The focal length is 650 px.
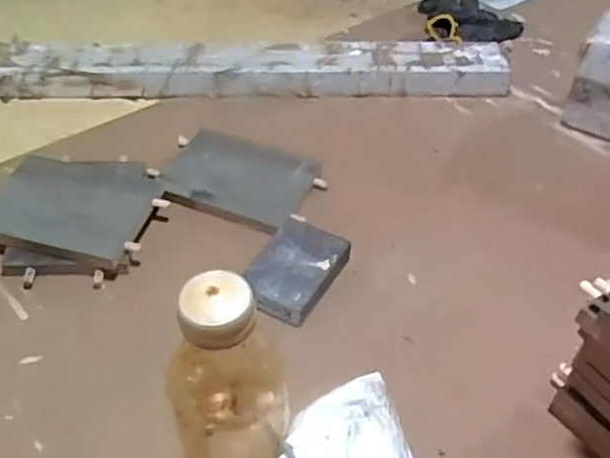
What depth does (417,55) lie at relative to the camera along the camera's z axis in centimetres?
86.9

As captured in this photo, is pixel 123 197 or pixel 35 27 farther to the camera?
pixel 35 27

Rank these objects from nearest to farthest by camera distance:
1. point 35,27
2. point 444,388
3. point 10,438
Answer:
point 10,438 < point 444,388 < point 35,27

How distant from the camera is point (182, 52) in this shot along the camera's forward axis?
0.849m

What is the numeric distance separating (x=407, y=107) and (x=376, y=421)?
1.684 feet

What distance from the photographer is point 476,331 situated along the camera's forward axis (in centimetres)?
59.5

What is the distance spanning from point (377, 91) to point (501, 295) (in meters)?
0.344

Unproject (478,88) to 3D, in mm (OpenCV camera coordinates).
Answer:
(229, -186, 859)

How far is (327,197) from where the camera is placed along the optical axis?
0.703 metres

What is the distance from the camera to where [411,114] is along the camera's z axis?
82.5 centimetres

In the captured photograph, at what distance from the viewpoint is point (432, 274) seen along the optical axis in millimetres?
638

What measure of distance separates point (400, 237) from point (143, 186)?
27.2 centimetres

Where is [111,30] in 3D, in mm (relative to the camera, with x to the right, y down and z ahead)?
(-290, -298, 965)

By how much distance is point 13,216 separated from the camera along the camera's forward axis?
0.616m

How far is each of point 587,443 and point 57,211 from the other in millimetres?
510

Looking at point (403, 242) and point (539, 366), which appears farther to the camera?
point (403, 242)

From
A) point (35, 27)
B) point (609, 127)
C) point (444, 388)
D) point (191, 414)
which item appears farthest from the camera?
point (35, 27)

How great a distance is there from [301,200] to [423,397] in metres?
0.249

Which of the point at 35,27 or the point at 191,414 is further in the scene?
the point at 35,27

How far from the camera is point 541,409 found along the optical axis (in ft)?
1.753

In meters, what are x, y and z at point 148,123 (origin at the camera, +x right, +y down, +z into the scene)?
(-0.193, -0.130, 0.794)

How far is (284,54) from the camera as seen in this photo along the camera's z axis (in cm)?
83.9

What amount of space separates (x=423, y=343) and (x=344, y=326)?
0.072m
